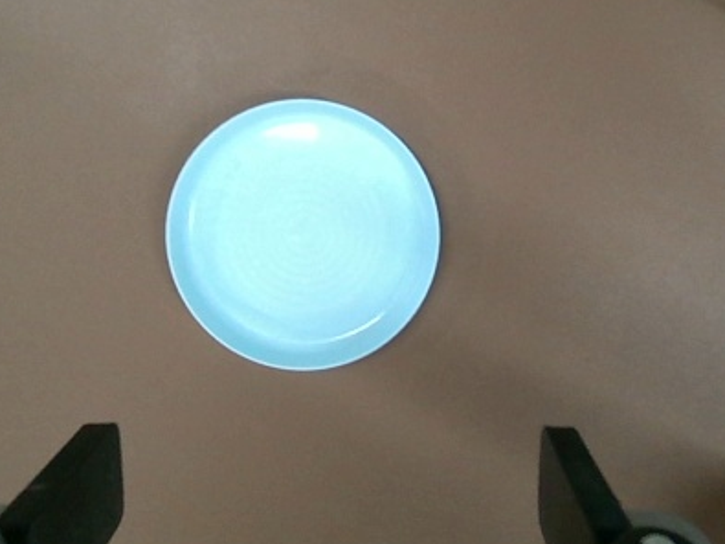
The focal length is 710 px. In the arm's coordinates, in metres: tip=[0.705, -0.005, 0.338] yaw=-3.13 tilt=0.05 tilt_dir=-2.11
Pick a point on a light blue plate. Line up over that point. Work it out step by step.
Light blue plate: at (301, 225)
Where the gripper would land: (348, 266)
Error right in the image ≈ -0.032 m
Error up in the image ≈ 0.029 m
Image right, in the arm's axes = (cos(yaw), sin(yaw)) = (cos(-3.13), sin(-3.13)) = (-1.000, -0.012)
Image up, in the arm's axes = (-sin(yaw), cos(yaw)) = (0.012, -1.000)
Move = error right × image right + error up × image up = -0.032 × (-1.000, -0.012) + 0.029 × (0.012, -1.000) = (0.032, -0.029) m
Target = tip + move = (0.705, -0.005) + (0.032, -0.029) = (0.737, -0.034) m
Distance to move = √(0.032² + (-0.029)²) = 0.043 m
Lined up before the move (within 0.02 m)? 0.043 ≥ 0.02, so no
